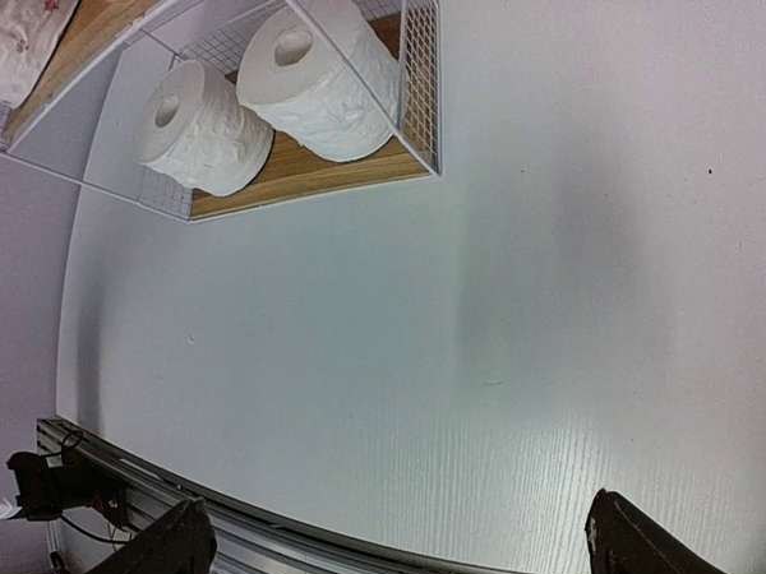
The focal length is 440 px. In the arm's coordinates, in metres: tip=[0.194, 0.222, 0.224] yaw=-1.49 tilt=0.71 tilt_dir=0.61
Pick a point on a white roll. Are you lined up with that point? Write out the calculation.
White roll: pixel (197, 137)
Where the gripper would land, going straight down: (526, 416)
Error right in the image ≈ -0.243 m
Error up in the image ≈ 0.235 m
Image right, in the arm's axes = (cos(yaw), sin(yaw)) = (cos(-1.49), sin(-1.49)) = (0.081, -0.997)
Image up, in the arm's axes = (-sin(yaw), cos(yaw)) = (0.997, 0.081)
Move = error right · image right + error up · image up = -0.243 · (0.081, -0.997) + 0.235 · (0.997, 0.081) = (0.215, 0.261) m
Goal = tip + move = (0.194, 0.222) + (0.215, 0.261) = (0.409, 0.483) m
Distance to move = √(0.215² + 0.261²) = 0.338 m
Lined up (within 0.02 m)? 0.338 ≥ 0.02, so no
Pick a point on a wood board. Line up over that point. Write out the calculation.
Wood board: pixel (294, 172)
Where the gripper would land, going straight down: (526, 416)
Error right in the image ≈ -0.199 m
Error up in the image ≈ 0.223 m
Image right, in the arm's axes = (cos(yaw), sin(yaw)) = (cos(-1.49), sin(-1.49)) = (0.081, -0.997)
Image up, in the arm's axes = (-sin(yaw), cos(yaw)) = (0.997, 0.081)
Move = error right · image right + error up · image up = -0.199 · (0.081, -0.997) + 0.223 · (0.997, 0.081) = (0.206, 0.216) m
Goal = tip + move = (0.194, 0.222) + (0.206, 0.216) = (0.400, 0.438) m
Distance to move = √(0.206² + 0.216²) = 0.298 m
Lined up already (within 0.02 m)? 0.298 ≥ 0.02, so no
